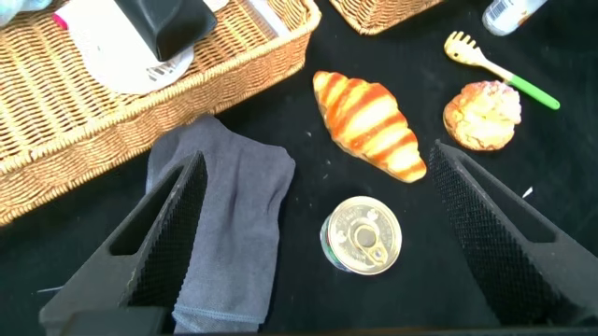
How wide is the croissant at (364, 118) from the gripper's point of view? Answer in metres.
~0.07 m
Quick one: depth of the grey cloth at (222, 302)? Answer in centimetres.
~24 cm
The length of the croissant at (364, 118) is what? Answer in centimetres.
~12 cm
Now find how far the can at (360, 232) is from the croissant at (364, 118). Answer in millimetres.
~112 mm
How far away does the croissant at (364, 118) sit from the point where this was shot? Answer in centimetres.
~30 cm
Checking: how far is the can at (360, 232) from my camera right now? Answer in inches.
~10 in
